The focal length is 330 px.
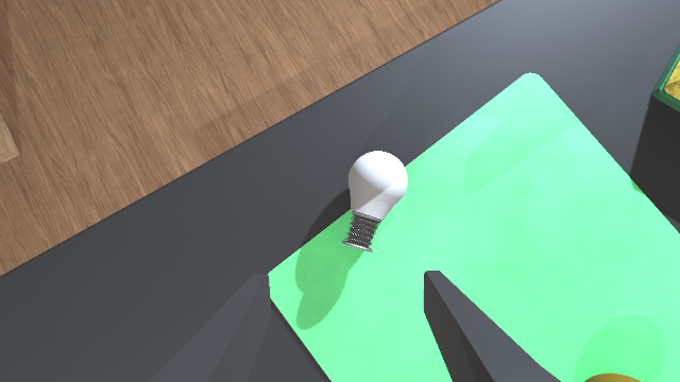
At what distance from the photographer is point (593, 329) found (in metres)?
0.18

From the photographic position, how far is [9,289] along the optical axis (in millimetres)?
180

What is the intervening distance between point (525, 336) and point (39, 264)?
270 millimetres

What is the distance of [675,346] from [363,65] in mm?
1092

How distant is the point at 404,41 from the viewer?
114.0cm

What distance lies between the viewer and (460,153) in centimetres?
18.7

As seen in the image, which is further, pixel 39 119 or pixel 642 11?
pixel 39 119

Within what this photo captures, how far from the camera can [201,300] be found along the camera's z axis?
7.08 inches

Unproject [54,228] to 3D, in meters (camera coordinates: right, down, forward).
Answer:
(-0.934, 0.123, 1.070)

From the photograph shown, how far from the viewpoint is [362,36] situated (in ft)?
3.75

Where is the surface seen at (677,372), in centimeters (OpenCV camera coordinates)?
(18.0, 9.7, 17.4)

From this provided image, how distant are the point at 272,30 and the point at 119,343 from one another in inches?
46.06

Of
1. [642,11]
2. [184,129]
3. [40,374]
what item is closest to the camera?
[40,374]

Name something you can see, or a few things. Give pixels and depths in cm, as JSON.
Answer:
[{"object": "bulb", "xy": [373, 194], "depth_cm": 15.7}]

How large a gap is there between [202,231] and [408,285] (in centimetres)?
11.9

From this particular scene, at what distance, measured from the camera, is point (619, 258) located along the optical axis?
0.18 m

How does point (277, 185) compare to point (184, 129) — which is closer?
point (277, 185)

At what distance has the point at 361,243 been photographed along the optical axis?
0.522 feet
